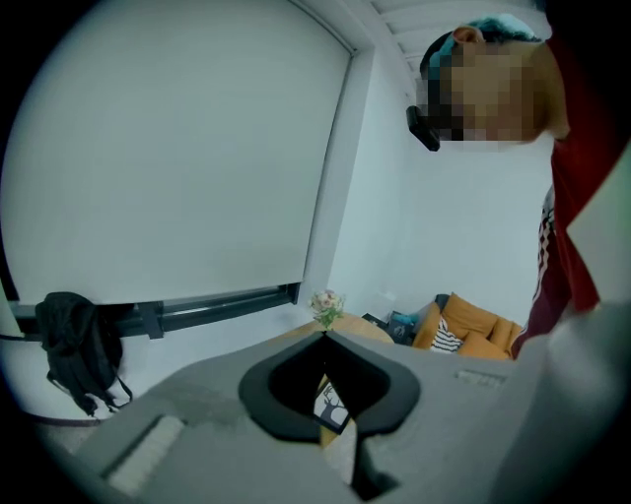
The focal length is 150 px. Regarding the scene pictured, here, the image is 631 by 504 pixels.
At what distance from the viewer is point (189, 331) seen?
0.567 meters

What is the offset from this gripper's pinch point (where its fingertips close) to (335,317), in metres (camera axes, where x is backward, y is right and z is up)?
(-0.513, 0.072, -0.230)

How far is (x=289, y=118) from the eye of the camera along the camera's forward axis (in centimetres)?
59.7

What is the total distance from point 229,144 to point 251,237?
1.400 ft

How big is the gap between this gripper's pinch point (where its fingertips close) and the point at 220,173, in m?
0.669

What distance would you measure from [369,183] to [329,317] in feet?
2.768

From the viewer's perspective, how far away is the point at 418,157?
127.1 cm

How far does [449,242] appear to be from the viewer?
3.844ft

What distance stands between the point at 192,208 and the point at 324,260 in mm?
721

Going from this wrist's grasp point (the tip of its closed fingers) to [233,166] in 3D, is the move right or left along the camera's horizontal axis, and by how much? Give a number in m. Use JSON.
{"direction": "left", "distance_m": 0.359}

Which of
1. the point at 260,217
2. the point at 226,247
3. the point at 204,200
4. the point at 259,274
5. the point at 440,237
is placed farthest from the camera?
the point at 440,237

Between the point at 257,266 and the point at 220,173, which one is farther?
the point at 257,266

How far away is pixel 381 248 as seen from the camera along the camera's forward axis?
52.10 inches

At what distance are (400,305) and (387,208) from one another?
1074 millimetres

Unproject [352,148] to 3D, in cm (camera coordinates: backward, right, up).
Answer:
(-74.4, 20.1, 61.3)

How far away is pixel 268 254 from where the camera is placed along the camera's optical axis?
77.1cm

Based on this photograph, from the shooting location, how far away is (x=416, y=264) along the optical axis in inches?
54.64

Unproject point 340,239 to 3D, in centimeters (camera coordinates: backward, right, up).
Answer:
(-85.0, 13.3, 8.0)

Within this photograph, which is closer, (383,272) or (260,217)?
(260,217)

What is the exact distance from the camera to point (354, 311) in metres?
1.338

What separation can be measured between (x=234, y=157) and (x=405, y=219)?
1.589m

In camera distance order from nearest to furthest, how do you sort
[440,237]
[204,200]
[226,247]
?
[204,200] < [226,247] < [440,237]

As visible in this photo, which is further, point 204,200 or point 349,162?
point 349,162

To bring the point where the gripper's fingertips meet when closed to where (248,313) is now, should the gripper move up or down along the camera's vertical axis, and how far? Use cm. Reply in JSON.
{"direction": "down", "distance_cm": 32.2}

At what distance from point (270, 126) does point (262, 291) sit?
0.990 meters

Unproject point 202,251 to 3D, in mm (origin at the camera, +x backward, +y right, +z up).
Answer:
(-534, -482, 9)

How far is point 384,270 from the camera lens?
157.8cm
